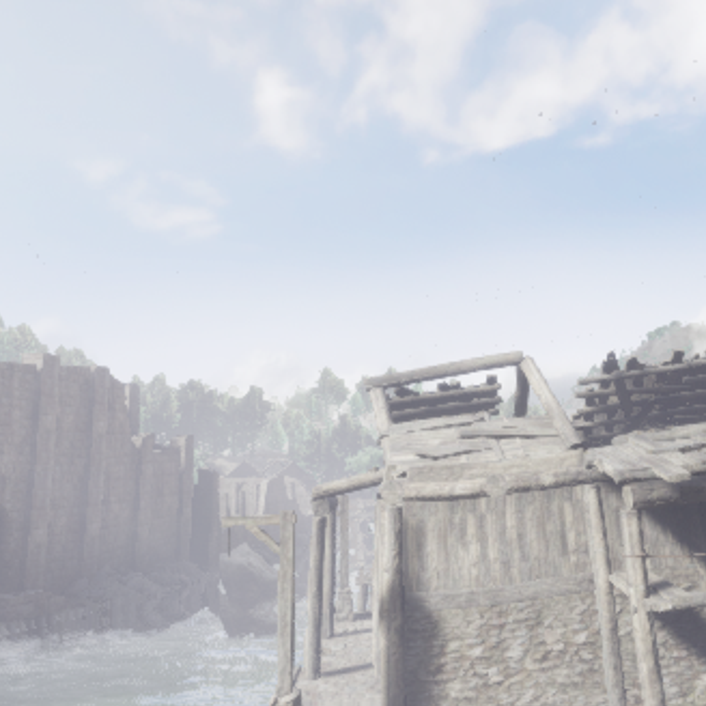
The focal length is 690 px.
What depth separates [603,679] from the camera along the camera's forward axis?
611 inches

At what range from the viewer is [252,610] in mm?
41660

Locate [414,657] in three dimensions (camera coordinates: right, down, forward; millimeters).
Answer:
(1516, 6949, 15871)

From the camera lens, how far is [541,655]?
1567 cm

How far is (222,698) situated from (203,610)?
619 inches

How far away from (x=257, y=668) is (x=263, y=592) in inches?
587

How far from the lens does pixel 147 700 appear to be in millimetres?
23845

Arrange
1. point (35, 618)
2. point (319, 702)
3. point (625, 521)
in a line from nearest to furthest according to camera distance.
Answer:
point (625, 521) → point (319, 702) → point (35, 618)

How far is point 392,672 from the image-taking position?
51.1 ft

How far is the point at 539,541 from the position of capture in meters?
16.2

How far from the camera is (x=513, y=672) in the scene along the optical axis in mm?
15669

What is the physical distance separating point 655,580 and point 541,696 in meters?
3.74

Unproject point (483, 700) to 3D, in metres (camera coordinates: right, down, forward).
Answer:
(3.06, 7.89, 15.63)

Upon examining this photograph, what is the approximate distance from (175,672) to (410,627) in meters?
14.7

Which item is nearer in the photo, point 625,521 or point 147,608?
point 625,521

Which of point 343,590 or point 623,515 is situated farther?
point 343,590

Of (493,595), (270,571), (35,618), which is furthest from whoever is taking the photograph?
(270,571)

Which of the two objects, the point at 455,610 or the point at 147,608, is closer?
the point at 455,610

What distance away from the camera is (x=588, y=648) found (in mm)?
15647

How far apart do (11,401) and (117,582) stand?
1262cm

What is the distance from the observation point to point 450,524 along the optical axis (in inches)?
647

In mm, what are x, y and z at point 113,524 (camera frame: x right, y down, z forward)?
(-14484, 10635, 45330)

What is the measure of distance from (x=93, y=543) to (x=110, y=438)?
6.37 metres
